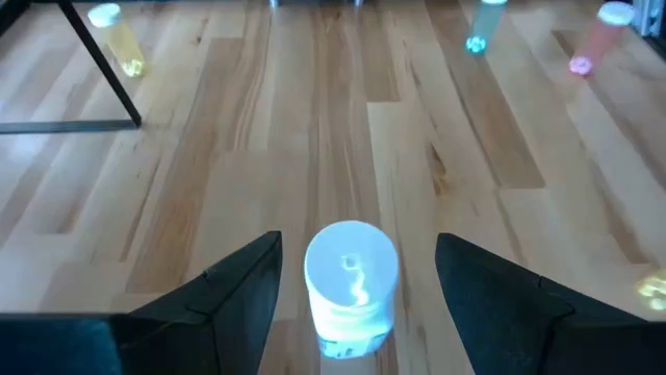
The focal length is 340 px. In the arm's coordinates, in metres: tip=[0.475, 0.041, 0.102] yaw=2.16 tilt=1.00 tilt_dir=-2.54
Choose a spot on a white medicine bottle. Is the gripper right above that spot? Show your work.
White medicine bottle: pixel (350, 286)
Spot straight below the gripper: (363, 284)
Offset right in the image ≈ -0.006 m
Offset up in the image ≈ -0.001 m
Image right, in the arm's axes = (cos(yaw), sin(yaw)) = (cos(2.16), sin(2.16)) = (-0.556, 0.831)
Image up, in the arm's axes = (-sin(yaw), cos(yaw)) = (-0.831, -0.556)
Move = offset right × image right + offset up × image up = -0.006 × (-0.556, 0.831) + (-0.001) × (-0.831, -0.556) = (0.004, -0.004) m
Target = tip + move = (0.475, 0.041) + (0.004, -0.004) = (0.479, 0.037) m
Length of the move = √(0.004² + (-0.004)²) = 0.006 m
Lined up (within 0.02 m)? 0.006 < 0.02, so yes
